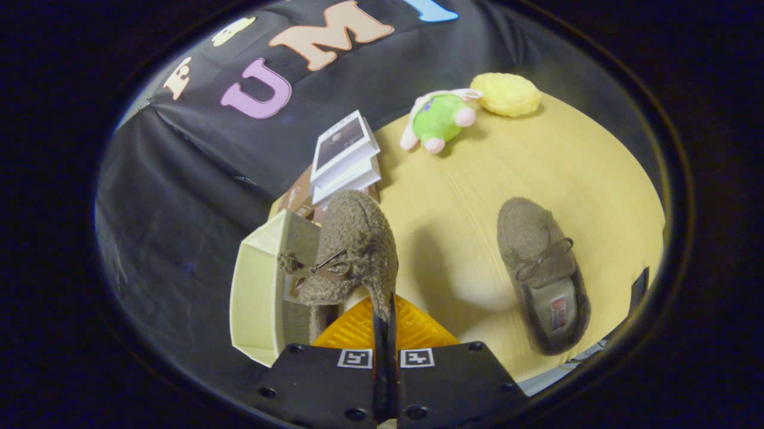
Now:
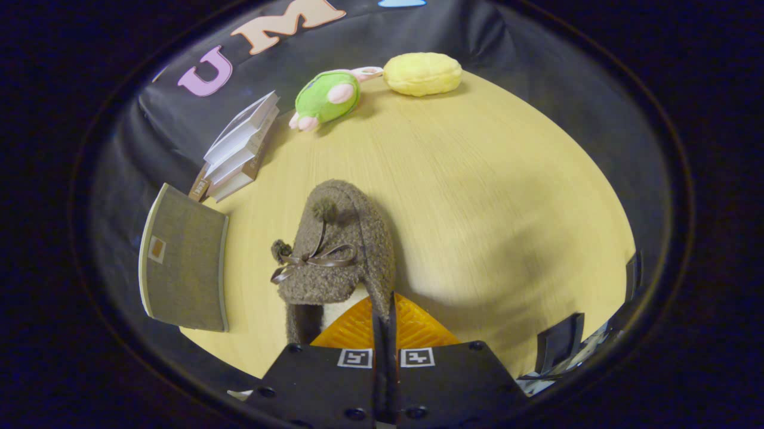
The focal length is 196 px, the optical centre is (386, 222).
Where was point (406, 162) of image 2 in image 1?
[539, 179]
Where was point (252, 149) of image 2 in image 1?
[376, 171]
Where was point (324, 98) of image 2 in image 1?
[450, 120]
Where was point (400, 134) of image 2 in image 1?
[522, 155]
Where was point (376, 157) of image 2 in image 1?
[515, 176]
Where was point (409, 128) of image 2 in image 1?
[525, 149]
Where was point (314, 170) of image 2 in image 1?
[459, 189]
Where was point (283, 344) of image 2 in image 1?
hidden
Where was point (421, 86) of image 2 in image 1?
[519, 109]
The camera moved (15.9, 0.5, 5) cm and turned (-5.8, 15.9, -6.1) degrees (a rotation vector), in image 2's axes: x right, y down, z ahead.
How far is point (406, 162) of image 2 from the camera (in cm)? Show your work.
Match in image 1: (539, 179)
Lens distortion: too large to triangulate
Depth ≈ 24.4 cm
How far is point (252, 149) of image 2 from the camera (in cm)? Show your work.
Match in image 1: (376, 171)
Lens distortion: too large to triangulate
Depth ≈ 30.0 cm
